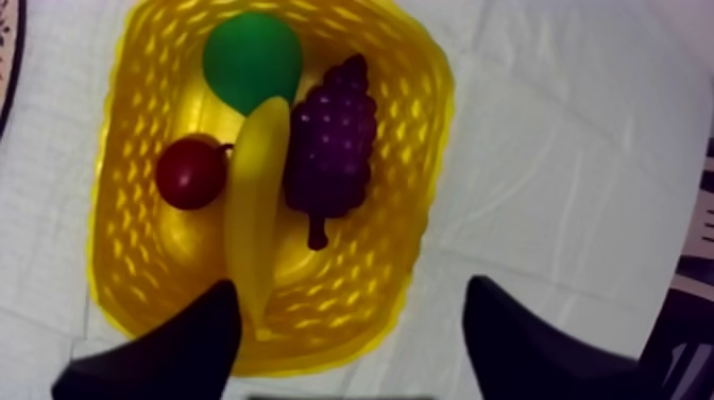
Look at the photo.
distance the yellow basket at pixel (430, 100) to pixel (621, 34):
310 mm
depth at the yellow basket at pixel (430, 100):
237 mm
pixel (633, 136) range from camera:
405 mm
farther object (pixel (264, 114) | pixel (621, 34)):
pixel (621, 34)
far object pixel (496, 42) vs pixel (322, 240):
pixel (496, 42)
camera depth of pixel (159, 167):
236 mm
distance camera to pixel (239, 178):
220 mm
